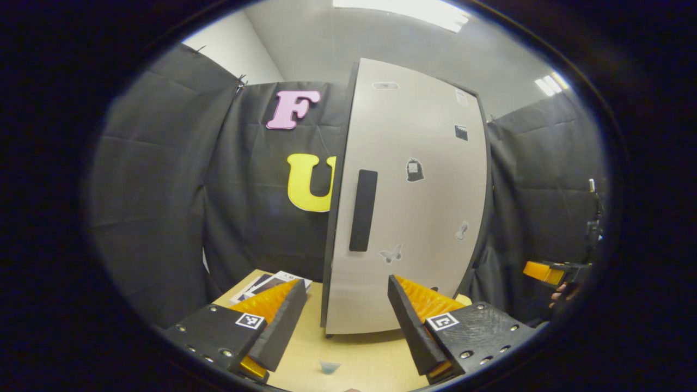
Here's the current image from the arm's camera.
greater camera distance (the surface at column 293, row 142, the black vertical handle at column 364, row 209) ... the surface at column 293, row 142
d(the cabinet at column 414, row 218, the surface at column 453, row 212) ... 12.3 centimeters
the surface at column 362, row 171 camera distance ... 38.6 centimeters
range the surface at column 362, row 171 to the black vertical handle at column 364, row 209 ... 9.9 centimeters
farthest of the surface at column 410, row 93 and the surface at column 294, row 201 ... the surface at column 294, row 201
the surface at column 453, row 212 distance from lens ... 40.7 centimeters
